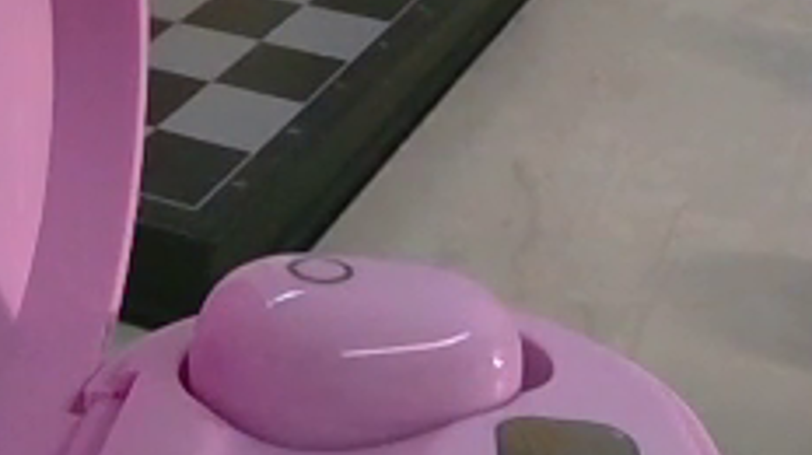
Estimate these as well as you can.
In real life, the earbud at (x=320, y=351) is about 2.1 cm long.
